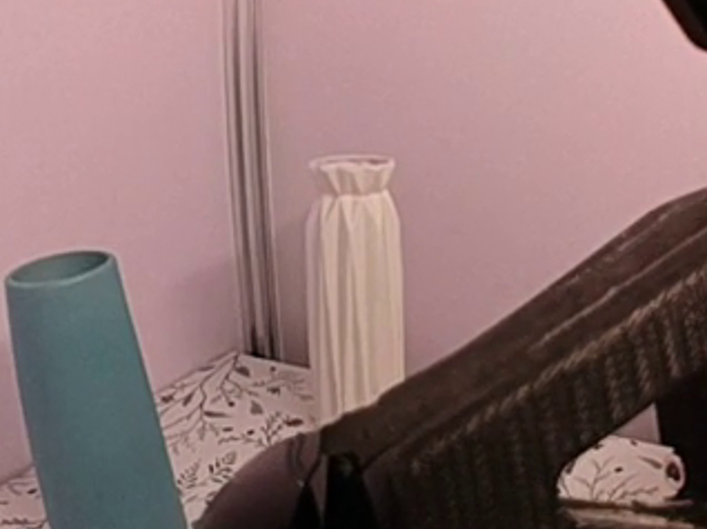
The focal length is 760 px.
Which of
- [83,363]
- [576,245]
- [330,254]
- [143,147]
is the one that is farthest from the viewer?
[143,147]

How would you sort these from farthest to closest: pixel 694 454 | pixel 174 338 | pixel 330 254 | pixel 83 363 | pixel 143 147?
pixel 174 338 → pixel 143 147 → pixel 330 254 → pixel 83 363 → pixel 694 454

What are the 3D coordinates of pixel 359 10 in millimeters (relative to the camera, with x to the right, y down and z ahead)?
(2, -253, 727)

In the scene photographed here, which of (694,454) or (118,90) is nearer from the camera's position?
(694,454)

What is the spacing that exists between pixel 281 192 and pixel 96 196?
22.4 centimetres

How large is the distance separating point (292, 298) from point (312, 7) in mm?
322

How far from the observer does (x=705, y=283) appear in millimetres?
69

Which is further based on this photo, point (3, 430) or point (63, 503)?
point (3, 430)

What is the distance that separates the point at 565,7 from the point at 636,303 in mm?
616

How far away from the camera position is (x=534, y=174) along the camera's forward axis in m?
0.674

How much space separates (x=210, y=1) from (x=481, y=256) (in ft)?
1.273

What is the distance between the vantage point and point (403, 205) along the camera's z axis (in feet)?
2.480

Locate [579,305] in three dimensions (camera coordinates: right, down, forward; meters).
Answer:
(0.023, 0.004, 0.074)

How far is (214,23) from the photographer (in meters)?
0.773

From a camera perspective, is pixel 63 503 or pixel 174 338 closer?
pixel 63 503

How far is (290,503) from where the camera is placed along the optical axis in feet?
0.231

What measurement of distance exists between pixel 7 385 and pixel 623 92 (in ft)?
1.909

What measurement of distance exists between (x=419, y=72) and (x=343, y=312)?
0.253 metres

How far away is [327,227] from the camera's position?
0.599 meters

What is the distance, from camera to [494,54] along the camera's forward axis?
0.666 metres

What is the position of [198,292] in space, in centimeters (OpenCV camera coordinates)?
(-16.7, 2.8, 80.9)

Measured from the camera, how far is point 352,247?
23.49 inches

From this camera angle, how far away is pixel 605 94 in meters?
0.619
